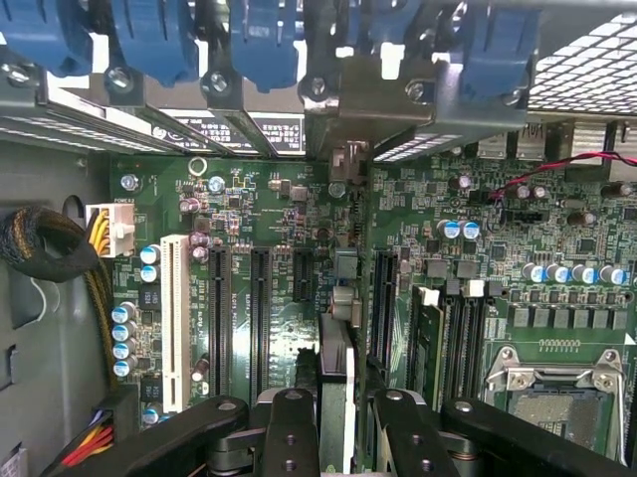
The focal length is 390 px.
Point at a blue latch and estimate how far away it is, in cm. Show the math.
Position in the image: (264, 40)
Opposite edges: (231, 46), (294, 46)
Span in the image = 294 − 231 = 63 px
True span ≈ 1.1 cm
Distance from the camera = focal length × true span / span in the image = 390 × 1.1 / 63 = 6.8 cm
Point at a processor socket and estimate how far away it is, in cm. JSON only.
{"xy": [553, 394], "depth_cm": 20.5}
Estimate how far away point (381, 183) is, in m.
0.19
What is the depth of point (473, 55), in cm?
6.9
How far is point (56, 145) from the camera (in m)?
0.15
